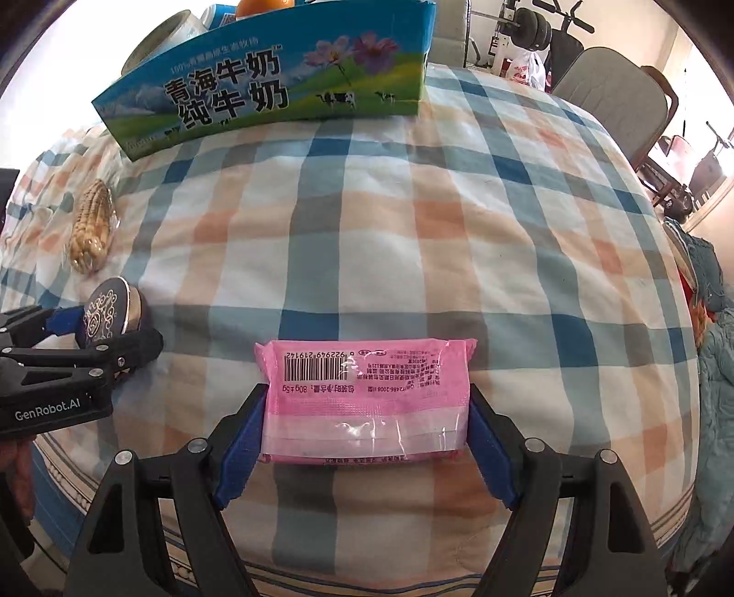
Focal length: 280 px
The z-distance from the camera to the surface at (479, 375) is 12.1 centimeters.
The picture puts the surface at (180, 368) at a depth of 13.3 centimeters.
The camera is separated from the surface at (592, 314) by 13.0 centimeters.
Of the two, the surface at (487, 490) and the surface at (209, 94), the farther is the surface at (209, 94).
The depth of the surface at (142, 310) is 14.7 centimeters.
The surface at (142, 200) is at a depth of 18.4 centimeters.
